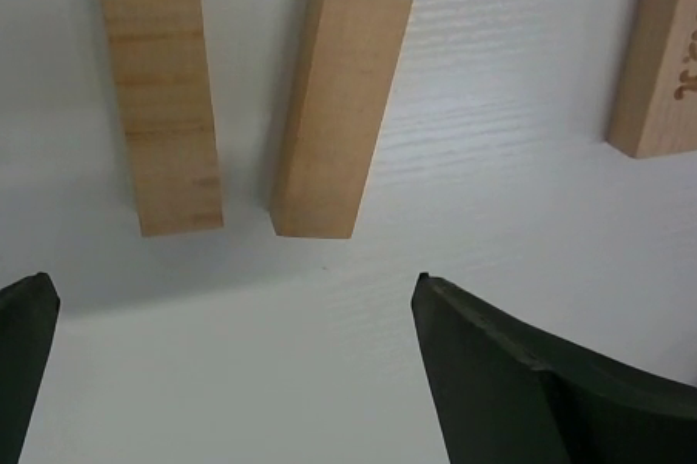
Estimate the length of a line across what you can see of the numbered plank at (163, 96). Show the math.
Actual span ≈ 2.4 cm
Edges: (117, 101), (208, 92)
Apparent span = √((208 - 117)² + (101 - 92)²) = 91 px
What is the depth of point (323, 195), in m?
0.183
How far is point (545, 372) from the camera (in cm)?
8.4
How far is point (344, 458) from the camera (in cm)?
27.2
